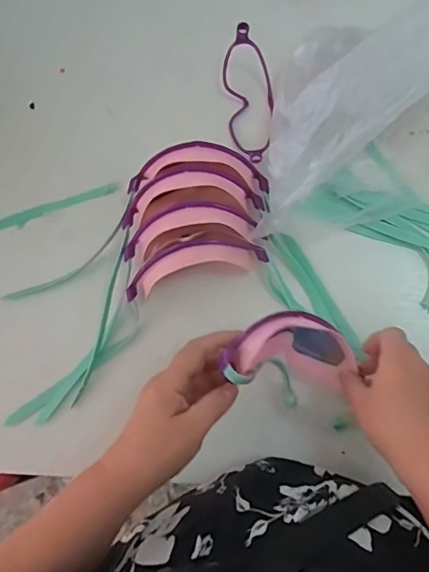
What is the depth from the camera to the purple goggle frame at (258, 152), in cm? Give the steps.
Edge pixels: (239, 23), (257, 164)
True size parallel to the image plane ≈ 17.1 cm
Size in the image = √((257 − 239)² + (164 − 23)²) = 142 px
Focal length ≈ 480 px
Depth = focal length × true size ÷ size in the image = 480 × 17.1 ÷ 142 = 57.8 cm
